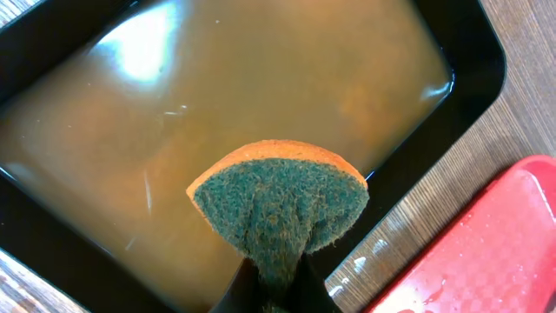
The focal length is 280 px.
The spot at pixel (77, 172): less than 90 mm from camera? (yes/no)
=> No
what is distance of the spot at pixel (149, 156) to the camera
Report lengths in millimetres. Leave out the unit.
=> 161
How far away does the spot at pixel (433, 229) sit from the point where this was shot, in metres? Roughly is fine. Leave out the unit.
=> 0.23
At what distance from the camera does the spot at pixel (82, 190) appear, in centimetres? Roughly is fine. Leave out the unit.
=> 15
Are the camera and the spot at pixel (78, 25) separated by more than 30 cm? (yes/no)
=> No
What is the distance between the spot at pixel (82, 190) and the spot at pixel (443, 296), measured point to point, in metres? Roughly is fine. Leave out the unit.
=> 0.28
